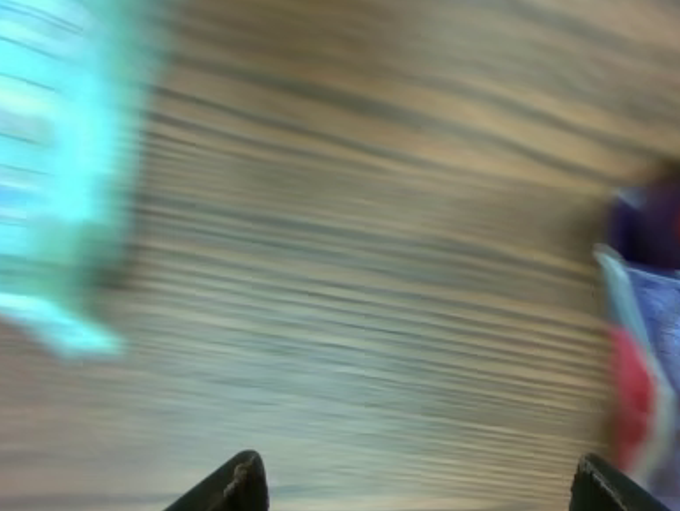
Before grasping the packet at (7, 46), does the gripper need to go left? yes
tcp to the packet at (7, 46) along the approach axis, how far 5.9 centimeters ahead.
